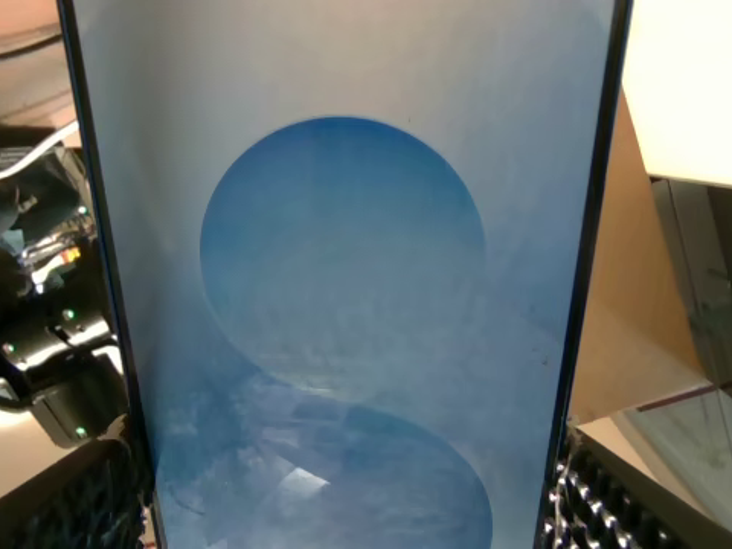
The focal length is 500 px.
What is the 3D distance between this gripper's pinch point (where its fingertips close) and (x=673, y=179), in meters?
0.86

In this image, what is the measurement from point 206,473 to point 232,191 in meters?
0.05

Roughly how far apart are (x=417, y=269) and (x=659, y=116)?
2.743 ft

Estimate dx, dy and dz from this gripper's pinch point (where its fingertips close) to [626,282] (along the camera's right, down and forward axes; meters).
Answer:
(0.461, -0.019, 0.786)

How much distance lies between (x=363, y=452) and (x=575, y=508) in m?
0.04

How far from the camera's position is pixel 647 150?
823 millimetres

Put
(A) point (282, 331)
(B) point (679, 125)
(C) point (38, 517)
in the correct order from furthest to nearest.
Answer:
(B) point (679, 125) > (A) point (282, 331) > (C) point (38, 517)

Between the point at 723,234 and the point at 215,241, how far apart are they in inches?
37.46

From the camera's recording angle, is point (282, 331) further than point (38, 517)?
Yes

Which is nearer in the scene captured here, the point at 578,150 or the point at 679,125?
the point at 578,150

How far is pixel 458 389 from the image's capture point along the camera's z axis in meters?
0.09

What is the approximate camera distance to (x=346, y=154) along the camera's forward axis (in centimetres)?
7.4

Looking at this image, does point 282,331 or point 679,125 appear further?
point 679,125

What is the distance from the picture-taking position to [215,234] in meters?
0.08

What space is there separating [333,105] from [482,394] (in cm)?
5.4

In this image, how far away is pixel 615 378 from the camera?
919 mm

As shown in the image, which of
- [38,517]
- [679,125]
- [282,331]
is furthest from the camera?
[679,125]

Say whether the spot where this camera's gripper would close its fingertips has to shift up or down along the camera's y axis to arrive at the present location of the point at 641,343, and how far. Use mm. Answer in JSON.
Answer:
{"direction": "down", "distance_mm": 92}

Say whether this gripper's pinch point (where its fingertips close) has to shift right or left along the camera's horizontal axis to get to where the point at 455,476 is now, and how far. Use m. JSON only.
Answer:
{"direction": "right", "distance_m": 0.020}

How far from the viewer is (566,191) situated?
7.6 centimetres

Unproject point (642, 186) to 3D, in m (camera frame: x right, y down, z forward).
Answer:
(0.468, -0.148, 0.846)

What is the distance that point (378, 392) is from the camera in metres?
0.09

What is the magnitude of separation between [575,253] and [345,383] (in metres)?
0.04

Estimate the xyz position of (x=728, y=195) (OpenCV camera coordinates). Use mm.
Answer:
(551, -120, 761)

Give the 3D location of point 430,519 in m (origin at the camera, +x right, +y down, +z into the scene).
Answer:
(0.012, 0.047, 0.094)

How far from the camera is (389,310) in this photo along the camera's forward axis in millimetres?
81

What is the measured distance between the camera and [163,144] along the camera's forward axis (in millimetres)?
73
